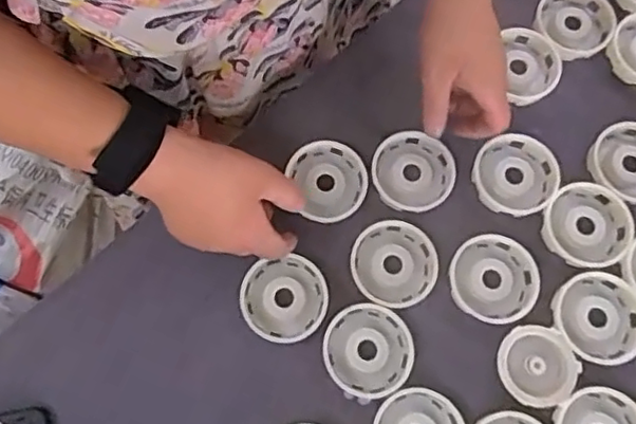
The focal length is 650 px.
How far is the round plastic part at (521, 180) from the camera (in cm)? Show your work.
Edges: (471, 175), (560, 175)
Real size ≈ 6.8 cm
Size in pixels = 560 - 471 = 89 px
Depth = focal length * real size / size in pixels = 650 * 6.8 / 89 = 49.7 cm
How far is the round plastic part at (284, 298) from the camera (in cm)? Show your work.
Edges: (238, 298), (329, 298)
Real size ≈ 6.6 cm
Size in pixels = 329 - 238 = 91 px
Depth = focal length * real size / size in pixels = 650 * 6.6 / 91 = 47.1 cm
